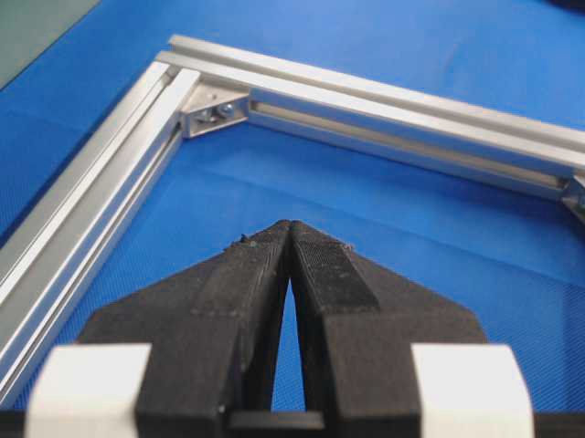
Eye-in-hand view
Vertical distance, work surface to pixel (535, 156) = 3 cm
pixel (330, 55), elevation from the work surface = 0 cm
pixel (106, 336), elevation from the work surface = 16 cm
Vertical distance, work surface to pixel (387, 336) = 17 cm
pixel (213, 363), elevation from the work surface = 17 cm
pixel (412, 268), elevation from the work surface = 0 cm
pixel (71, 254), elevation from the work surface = 3 cm
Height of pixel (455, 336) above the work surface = 17 cm
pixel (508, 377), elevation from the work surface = 17 cm
